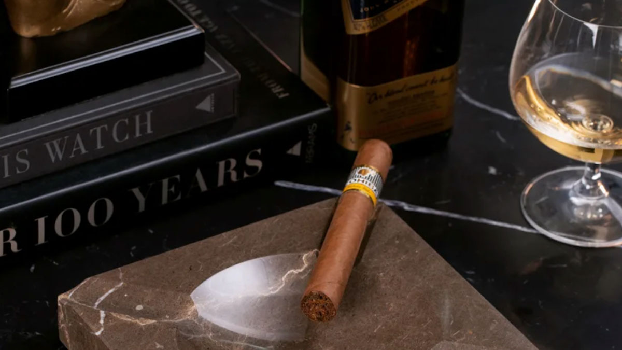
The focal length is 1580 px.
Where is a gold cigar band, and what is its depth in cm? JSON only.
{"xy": [365, 182], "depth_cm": 90.0}
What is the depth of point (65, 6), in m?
0.951
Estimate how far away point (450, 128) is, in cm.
103.8
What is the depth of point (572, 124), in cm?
95.3
